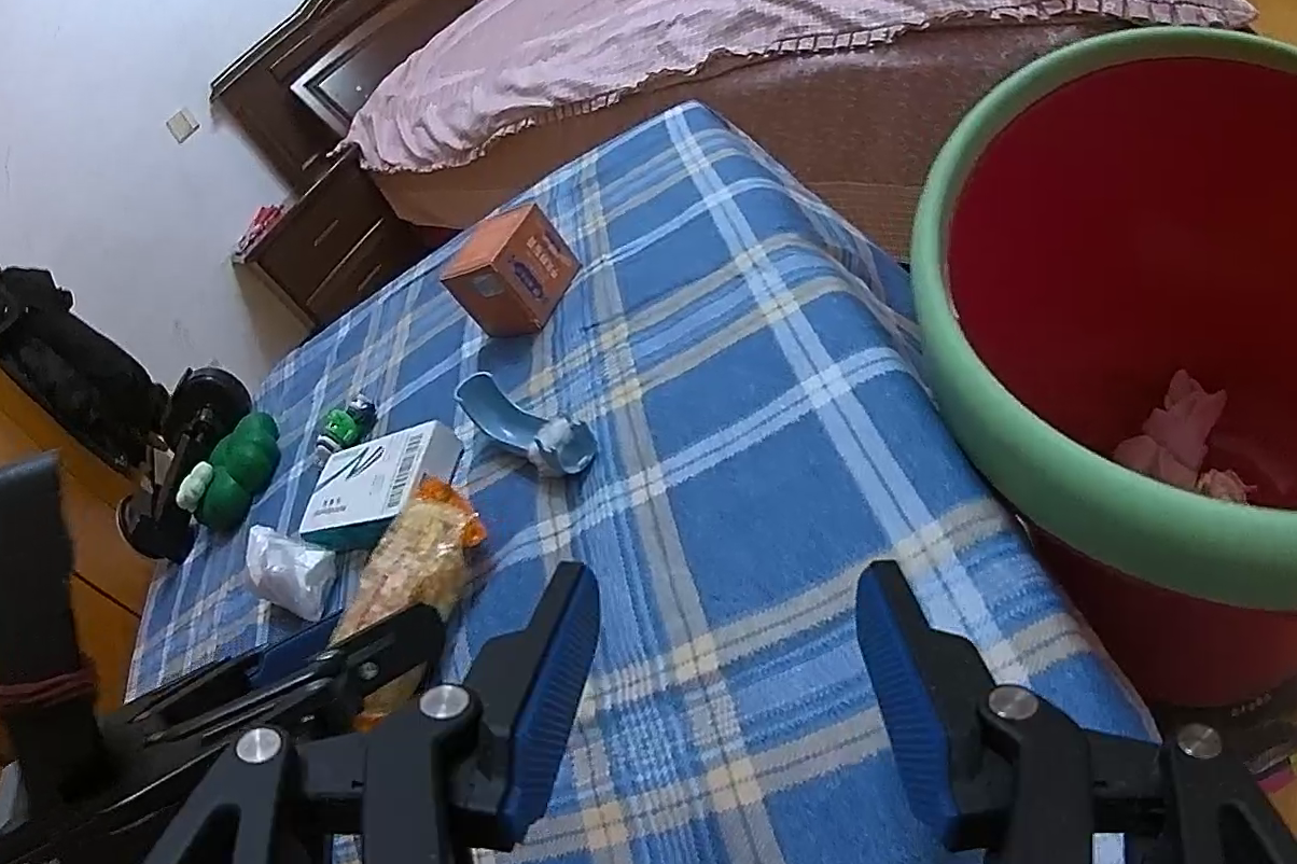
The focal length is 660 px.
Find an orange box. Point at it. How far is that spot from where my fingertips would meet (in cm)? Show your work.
Where the fingertips would meet: at (729, 592), depth ≈ 12.9 cm
Orange box: at (515, 265), depth ≈ 29.7 cm
Forward = object depth - fingertip depth = 29.7 - 12.9 = 16.8 cm
Right of the fingertips ≈ -10.0 cm
Down from the fingertips ≈ -10.5 cm
Straight-line distance = sqrt(forward^2 + right^2 + down^2) = sqrt(16.8^2 + (-10.0)^2 + (-10.5)^2) = 22.2 cm
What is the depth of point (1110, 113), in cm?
22.9
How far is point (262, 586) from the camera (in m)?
0.253
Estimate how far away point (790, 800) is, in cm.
13.4
